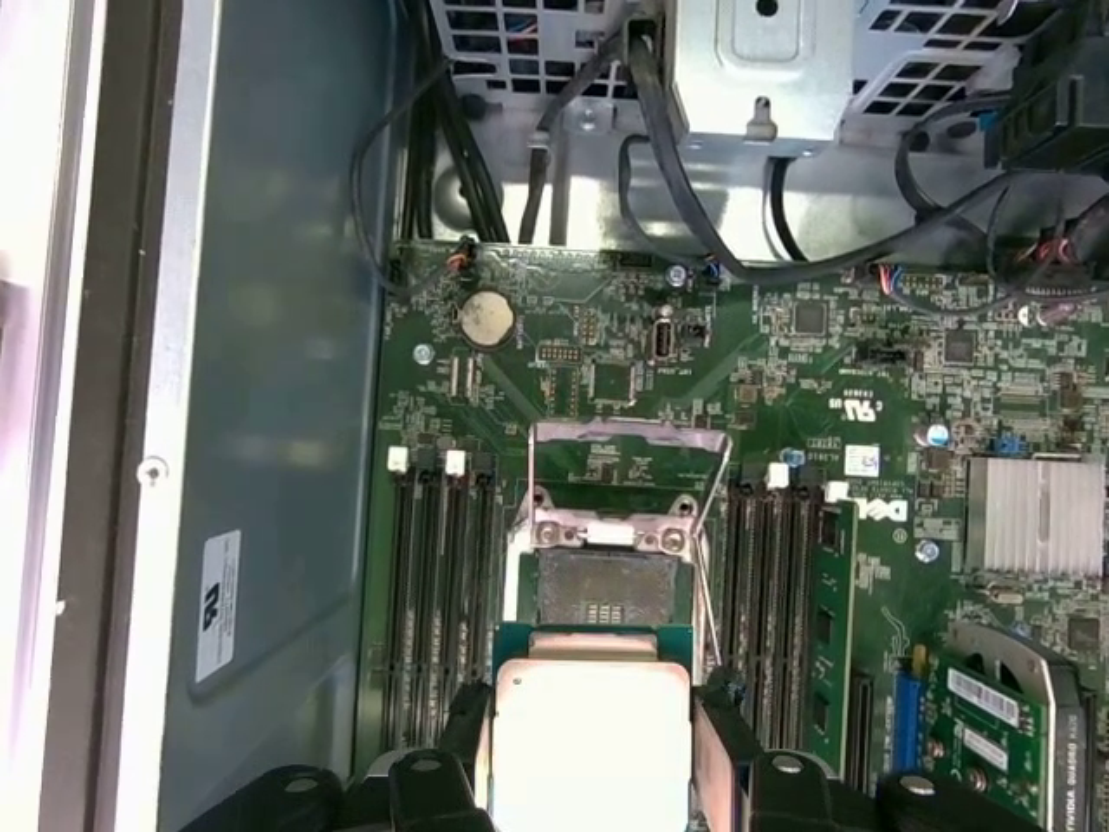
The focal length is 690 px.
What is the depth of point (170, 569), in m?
0.110
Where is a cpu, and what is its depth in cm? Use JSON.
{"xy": [590, 747], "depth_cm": 14.9}
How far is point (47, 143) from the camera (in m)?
0.288
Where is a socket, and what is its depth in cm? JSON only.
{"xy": [605, 581], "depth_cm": 25.6}
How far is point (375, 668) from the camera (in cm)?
25.7
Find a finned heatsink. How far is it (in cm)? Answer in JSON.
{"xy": [1038, 513], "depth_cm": 24.8}
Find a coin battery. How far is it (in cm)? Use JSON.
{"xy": [487, 316], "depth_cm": 25.7}
